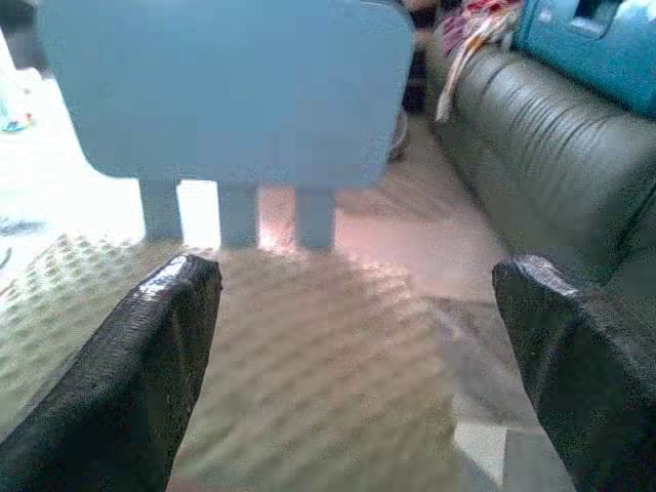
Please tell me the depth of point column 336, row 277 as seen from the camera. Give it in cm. 43.2 cm
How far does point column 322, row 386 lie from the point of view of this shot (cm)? 31.8 cm
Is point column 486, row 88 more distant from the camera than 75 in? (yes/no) no
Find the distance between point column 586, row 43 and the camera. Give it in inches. 32.3 in
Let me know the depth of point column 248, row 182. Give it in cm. 46.4 cm
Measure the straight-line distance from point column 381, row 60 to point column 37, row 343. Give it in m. 0.391 m
